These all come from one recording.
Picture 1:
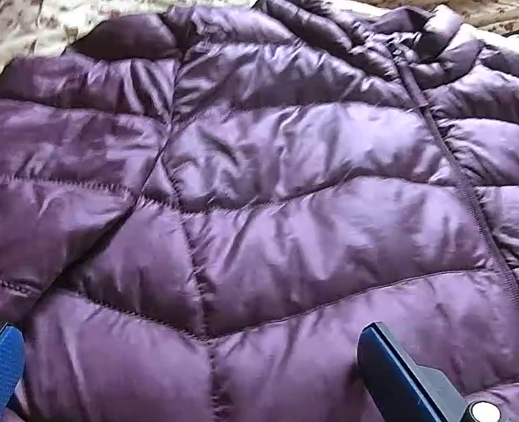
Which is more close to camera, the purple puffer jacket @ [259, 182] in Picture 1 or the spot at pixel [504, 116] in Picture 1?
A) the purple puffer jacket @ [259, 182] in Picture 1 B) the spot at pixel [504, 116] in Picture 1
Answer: A
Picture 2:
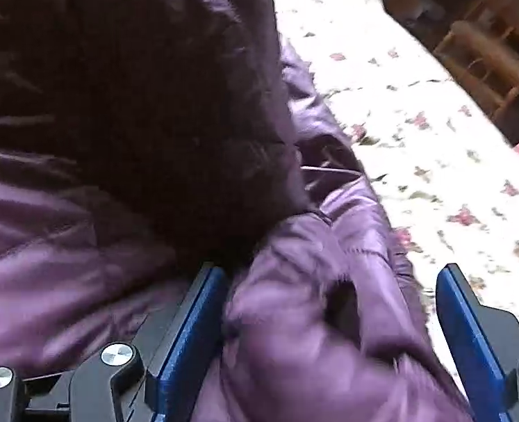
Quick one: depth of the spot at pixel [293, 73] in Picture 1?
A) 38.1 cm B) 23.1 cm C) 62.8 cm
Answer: B
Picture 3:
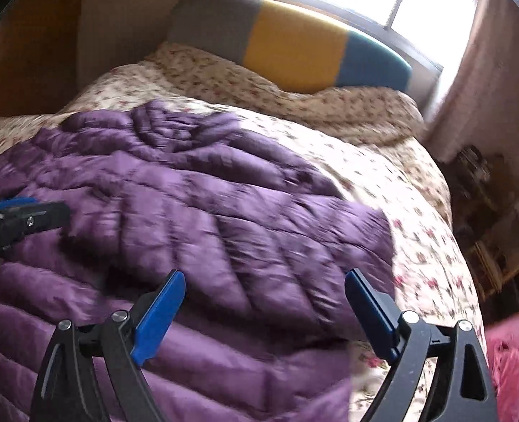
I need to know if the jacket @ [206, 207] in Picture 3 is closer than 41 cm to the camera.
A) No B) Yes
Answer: B
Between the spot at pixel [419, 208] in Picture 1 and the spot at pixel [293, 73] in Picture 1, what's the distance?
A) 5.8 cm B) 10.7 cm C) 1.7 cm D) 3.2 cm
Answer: B
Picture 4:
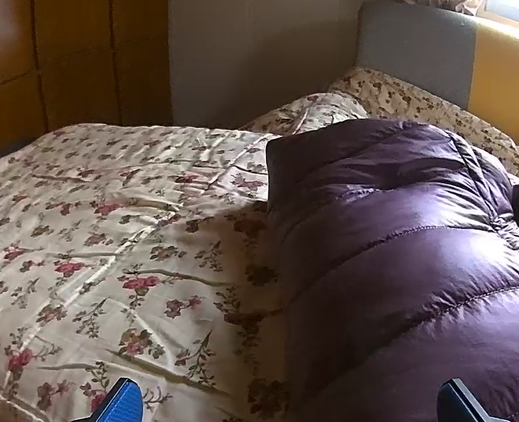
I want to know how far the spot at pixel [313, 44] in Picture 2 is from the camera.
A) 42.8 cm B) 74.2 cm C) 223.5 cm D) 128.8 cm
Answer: A
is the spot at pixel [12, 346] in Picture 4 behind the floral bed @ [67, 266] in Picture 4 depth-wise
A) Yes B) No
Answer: B
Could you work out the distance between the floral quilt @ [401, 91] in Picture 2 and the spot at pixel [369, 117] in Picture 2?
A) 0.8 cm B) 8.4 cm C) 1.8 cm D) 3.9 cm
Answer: B
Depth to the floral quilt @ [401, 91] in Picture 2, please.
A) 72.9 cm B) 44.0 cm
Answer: B
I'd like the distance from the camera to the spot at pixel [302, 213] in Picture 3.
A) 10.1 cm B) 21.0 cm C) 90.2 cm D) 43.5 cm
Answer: B
